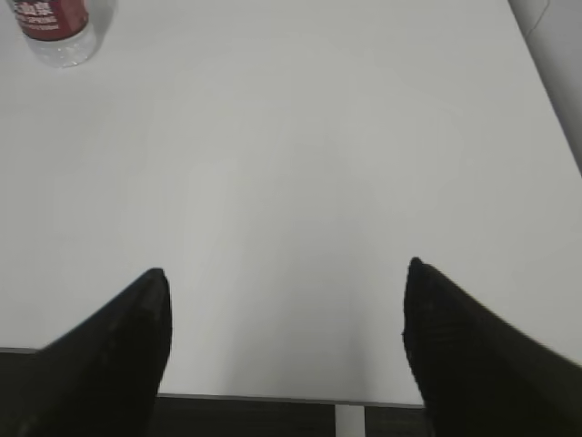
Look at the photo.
Query: Estimate depth: the point at [72, 14]. (in mm) Reply in plain English.
Result: Looks like 431 mm.
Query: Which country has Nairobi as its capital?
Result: Kenya
Query: How far into the scene is the point near [55, 27], counting from the camera in mm? Reply in plain English.
Result: It's 427 mm away.
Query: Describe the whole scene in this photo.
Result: A mostly bare, pale tabletop fills the view, with the lower part of a clear bottle with a dark red label at the top left. Two dark, blurry gripper fingers reach in from the bottom corners. Below the near edge of the table it is dark, with a light-coloured vertical post showing.
Query: Between the point at [536, 279] and the point near [55, 27], what's the distance in mm? Reply in plain English.
Result: They're about 483 mm apart.
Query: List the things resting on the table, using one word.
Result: Bottle
Query: Which is nearer to the camera, would you say: the point at [524, 52] or the point at [10, 115]? Reply in plain English.
Result: Going with the point at [10, 115].
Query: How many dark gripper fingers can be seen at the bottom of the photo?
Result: Two
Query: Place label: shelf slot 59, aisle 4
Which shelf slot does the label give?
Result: Slot 59
